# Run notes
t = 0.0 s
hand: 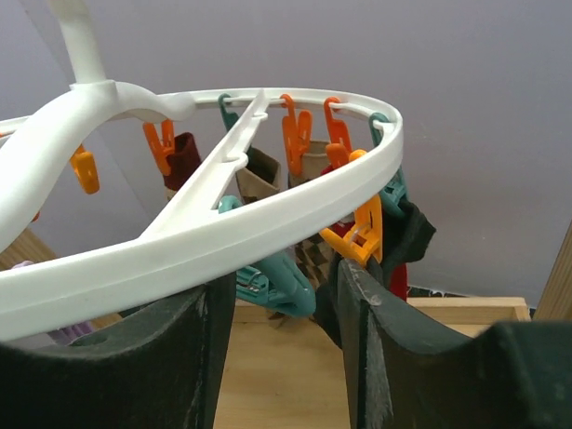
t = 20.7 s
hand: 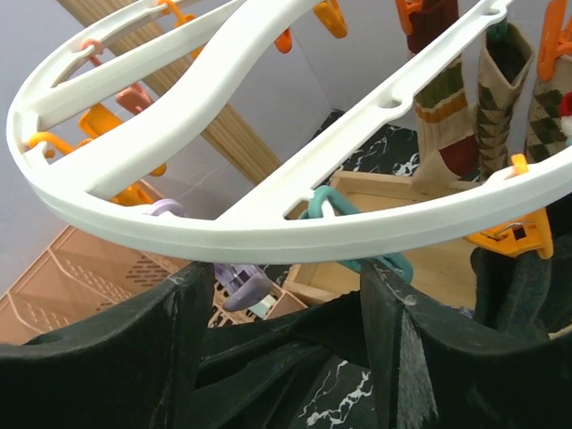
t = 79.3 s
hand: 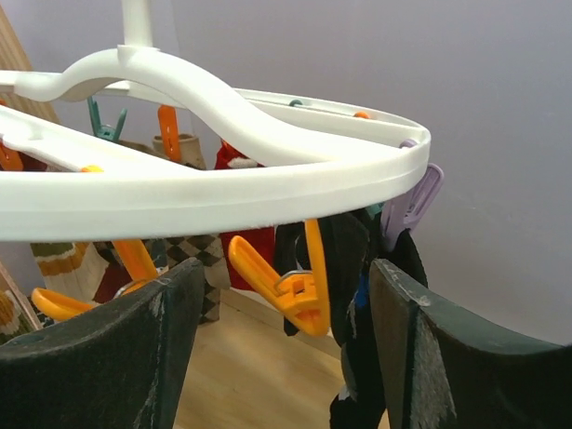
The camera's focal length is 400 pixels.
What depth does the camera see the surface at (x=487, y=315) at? That's 19.8 in.
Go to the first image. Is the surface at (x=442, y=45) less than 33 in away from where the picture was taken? Yes.
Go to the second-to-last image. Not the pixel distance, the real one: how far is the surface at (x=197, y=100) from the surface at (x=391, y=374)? I'd say 5.3 in.
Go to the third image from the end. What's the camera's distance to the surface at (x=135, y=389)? I'd estimate 2.4 in.
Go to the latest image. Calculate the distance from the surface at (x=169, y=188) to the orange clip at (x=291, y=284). About 4.0 in apart.
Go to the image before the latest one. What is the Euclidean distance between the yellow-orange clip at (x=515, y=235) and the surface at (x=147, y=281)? The distance is about 26.7 in.
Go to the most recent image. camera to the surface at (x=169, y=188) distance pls Maybe 3.8 in.
